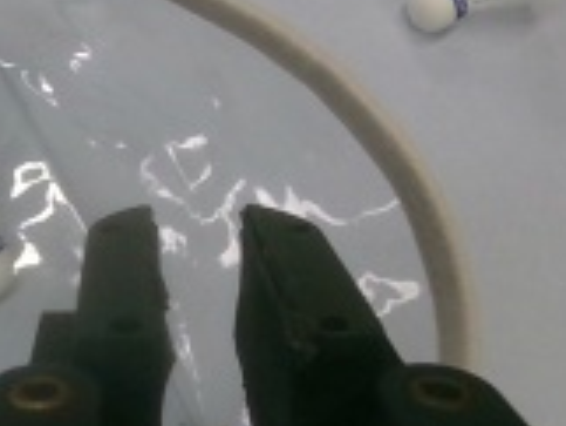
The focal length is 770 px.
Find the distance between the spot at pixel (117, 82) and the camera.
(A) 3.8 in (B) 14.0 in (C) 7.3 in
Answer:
(B) 14.0 in
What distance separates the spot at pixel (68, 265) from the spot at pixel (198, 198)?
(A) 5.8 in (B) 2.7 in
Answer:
(B) 2.7 in
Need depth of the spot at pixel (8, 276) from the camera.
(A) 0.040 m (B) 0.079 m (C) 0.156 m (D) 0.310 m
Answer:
(D) 0.310 m
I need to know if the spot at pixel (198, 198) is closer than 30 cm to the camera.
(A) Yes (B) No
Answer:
(B) No
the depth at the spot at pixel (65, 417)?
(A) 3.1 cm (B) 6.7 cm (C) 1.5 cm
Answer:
(B) 6.7 cm
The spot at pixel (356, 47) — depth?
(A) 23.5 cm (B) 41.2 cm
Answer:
(B) 41.2 cm
